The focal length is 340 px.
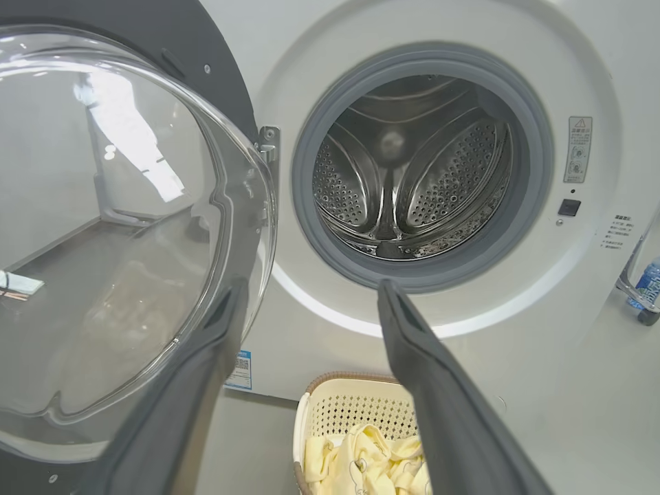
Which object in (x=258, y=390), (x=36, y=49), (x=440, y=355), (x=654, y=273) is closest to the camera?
(x=440, y=355)

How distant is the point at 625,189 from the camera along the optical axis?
1.328ft

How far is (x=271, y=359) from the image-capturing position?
23.58 inches

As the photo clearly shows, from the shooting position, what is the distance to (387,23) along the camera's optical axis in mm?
361

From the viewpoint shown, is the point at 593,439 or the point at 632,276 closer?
the point at 593,439

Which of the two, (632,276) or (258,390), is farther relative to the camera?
(632,276)

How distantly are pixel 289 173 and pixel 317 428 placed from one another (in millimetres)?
421

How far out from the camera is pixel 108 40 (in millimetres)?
204

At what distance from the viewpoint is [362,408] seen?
592 millimetres

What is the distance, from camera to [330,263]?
1.689 feet

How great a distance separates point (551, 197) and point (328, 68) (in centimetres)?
32.0

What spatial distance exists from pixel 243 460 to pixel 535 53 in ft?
2.304

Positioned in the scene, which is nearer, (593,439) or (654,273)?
(593,439)

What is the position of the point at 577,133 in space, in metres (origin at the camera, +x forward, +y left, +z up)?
(0.397, -0.289, 0.133)

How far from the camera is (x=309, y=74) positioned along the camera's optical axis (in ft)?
1.286

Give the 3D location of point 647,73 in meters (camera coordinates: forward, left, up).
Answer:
(0.348, -0.333, 0.183)

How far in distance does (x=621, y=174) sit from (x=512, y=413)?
422 millimetres

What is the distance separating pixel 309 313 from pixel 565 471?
0.540m

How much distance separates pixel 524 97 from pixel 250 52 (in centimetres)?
31.4

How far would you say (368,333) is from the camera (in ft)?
1.799

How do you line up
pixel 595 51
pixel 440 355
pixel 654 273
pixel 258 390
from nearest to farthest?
pixel 440 355
pixel 595 51
pixel 258 390
pixel 654 273

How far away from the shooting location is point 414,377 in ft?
0.266

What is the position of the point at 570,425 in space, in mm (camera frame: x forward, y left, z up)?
(696, -486, -359)
